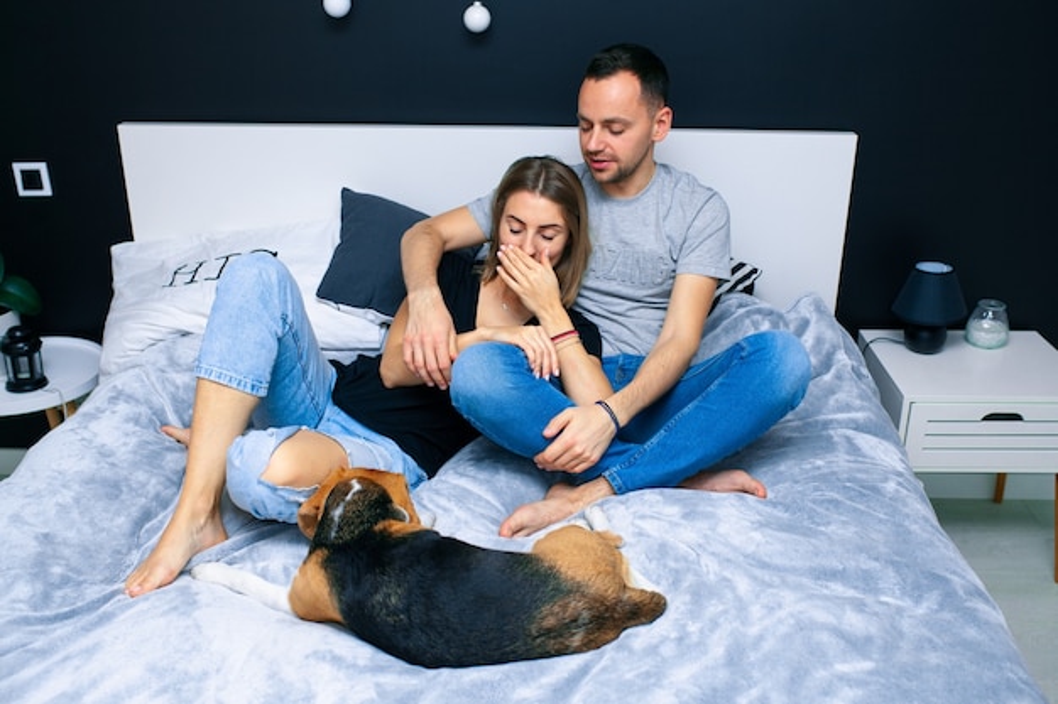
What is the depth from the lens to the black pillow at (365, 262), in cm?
249.8
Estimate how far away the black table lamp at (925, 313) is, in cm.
256.2
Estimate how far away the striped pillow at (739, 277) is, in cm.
260.9
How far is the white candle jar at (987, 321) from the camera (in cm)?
266.0
